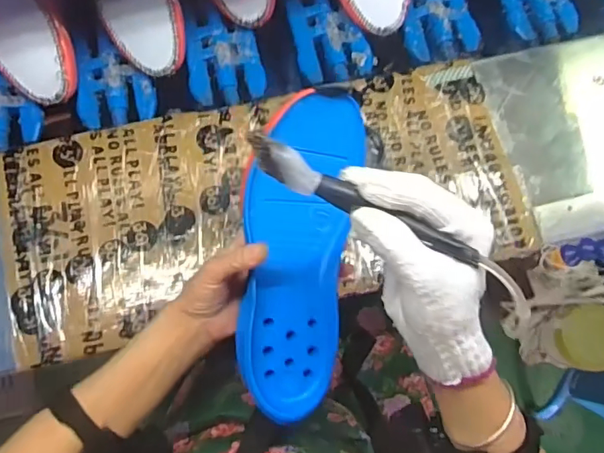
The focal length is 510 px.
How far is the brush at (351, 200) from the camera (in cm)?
33.4
